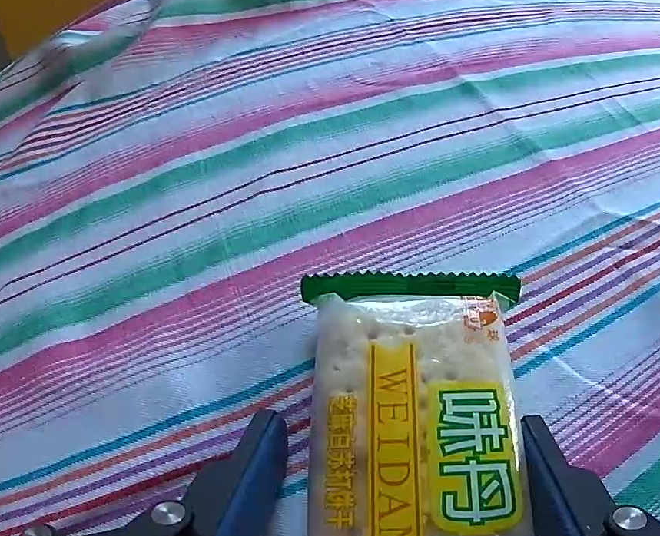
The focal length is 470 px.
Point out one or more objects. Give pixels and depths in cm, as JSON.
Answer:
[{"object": "cracker pack", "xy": [416, 475], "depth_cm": 9.2}]

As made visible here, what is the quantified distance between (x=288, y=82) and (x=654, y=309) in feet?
0.618

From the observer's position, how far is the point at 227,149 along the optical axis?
19.1 centimetres

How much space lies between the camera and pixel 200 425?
4.84 inches

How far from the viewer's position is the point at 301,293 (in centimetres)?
13.3

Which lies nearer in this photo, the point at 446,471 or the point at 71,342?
the point at 446,471

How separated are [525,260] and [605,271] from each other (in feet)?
0.099

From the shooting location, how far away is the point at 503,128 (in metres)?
0.192

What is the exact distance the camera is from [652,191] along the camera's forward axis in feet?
0.546

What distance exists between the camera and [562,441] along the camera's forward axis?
0.112 m

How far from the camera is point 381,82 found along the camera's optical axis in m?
0.215

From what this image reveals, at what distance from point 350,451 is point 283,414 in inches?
1.24

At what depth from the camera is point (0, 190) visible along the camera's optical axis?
191 mm

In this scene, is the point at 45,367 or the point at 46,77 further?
the point at 46,77

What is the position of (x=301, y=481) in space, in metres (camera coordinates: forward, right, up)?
(0.113, -0.009, -0.055)

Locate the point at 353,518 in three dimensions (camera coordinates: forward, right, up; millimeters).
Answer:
(88, 4, -52)
